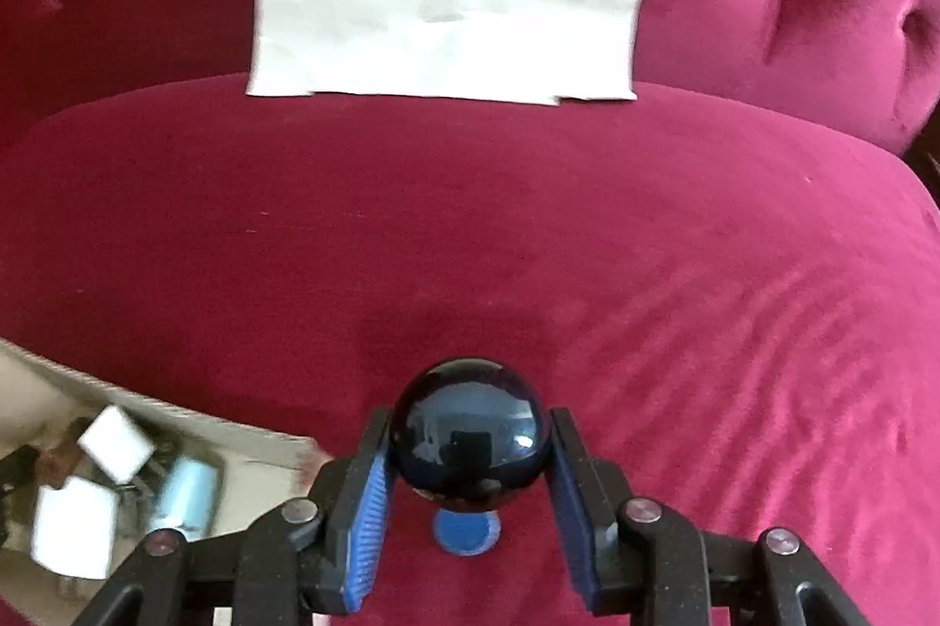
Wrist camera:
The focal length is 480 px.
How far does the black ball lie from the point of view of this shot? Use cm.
Around 9.6 cm.

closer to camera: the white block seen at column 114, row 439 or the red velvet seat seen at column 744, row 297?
I'd say the white block.

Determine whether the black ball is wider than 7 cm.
Nope

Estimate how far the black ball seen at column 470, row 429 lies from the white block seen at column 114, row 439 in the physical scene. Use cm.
Just about 18.4 cm.

